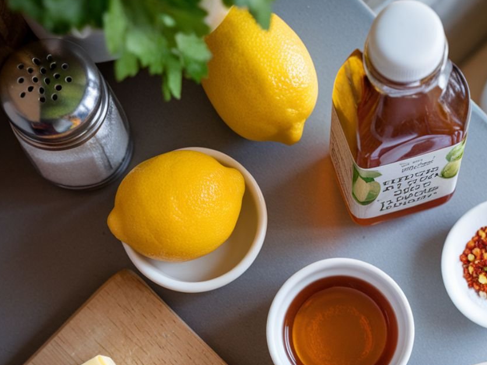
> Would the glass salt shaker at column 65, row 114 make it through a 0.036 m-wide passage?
No
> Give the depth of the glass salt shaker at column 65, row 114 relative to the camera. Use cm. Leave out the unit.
57.8
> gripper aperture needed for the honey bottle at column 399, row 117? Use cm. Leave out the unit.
7.1
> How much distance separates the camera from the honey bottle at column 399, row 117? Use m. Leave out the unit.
0.552
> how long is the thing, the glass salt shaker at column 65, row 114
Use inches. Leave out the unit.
3.4
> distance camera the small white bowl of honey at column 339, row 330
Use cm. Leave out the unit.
64.5
